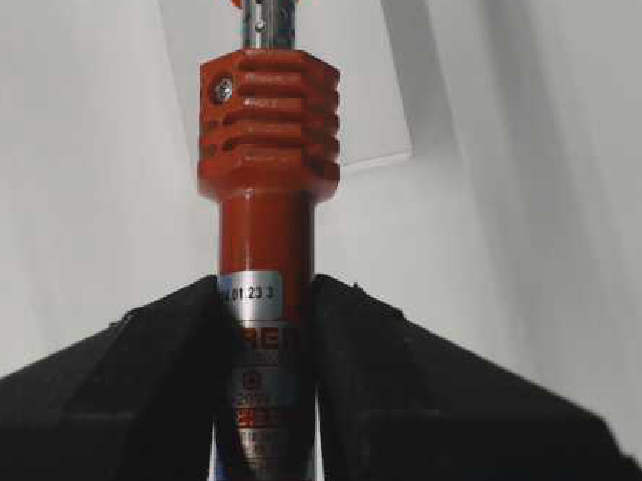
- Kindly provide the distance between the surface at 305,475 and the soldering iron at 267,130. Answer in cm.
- 5 centimeters or so.
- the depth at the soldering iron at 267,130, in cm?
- About 15 centimeters.
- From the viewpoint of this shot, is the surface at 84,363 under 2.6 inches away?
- No
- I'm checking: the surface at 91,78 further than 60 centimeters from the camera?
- No
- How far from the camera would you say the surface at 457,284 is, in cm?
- 25 centimeters.
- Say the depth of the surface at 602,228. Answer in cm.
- 25 centimeters from the camera.
